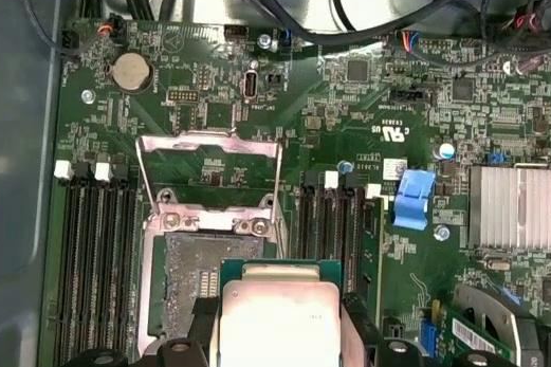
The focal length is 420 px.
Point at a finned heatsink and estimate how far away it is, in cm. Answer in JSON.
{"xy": [516, 205], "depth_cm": 21.4}
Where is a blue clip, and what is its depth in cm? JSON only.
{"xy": [414, 197], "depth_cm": 22.1}
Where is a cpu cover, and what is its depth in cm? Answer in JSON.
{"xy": [209, 144], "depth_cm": 22.6}
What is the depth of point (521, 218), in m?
0.213
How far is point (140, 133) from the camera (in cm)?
22.8
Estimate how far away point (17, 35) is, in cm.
18.9
